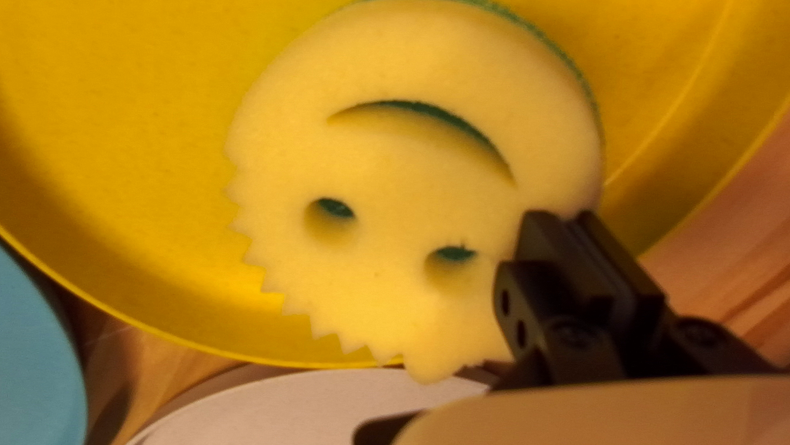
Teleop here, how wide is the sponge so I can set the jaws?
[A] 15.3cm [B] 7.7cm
[B]
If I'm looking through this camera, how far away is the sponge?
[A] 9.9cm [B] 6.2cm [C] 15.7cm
[C]
